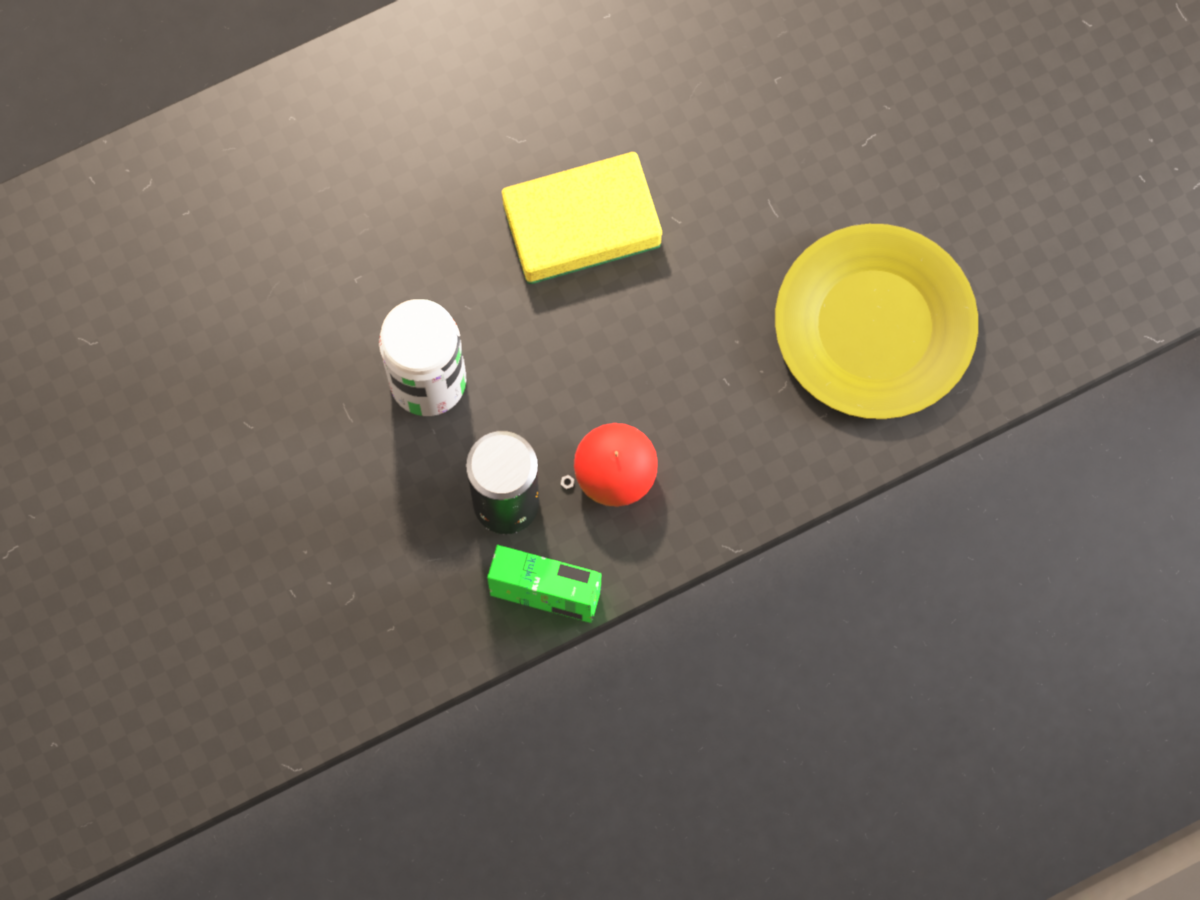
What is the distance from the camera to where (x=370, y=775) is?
299.8 centimetres

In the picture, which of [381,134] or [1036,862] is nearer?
[381,134]

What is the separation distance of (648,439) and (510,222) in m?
0.210

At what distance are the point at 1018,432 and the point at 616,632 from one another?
531 millimetres

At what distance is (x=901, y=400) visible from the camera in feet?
6.957

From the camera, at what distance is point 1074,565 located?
3.063 metres

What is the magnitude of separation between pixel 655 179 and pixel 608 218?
0.070m

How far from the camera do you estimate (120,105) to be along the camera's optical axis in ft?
10.466

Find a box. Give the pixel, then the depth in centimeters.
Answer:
[544,584], 202.0 centimeters

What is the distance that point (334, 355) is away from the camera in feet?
7.020

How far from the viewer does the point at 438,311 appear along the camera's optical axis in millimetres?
2011

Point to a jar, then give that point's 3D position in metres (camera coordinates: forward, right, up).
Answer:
(423, 357), at (2.002, -0.134, 0.070)

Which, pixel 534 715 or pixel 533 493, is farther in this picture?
pixel 534 715

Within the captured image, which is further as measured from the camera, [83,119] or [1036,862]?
[83,119]

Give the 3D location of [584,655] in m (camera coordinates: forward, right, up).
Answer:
(3.033, -0.018, -0.237)

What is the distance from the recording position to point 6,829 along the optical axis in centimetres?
204.6

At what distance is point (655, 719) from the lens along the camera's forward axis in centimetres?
301.5

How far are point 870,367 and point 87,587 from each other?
25.72 inches

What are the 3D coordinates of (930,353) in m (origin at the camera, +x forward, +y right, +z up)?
(2.138, 0.269, 0.078)
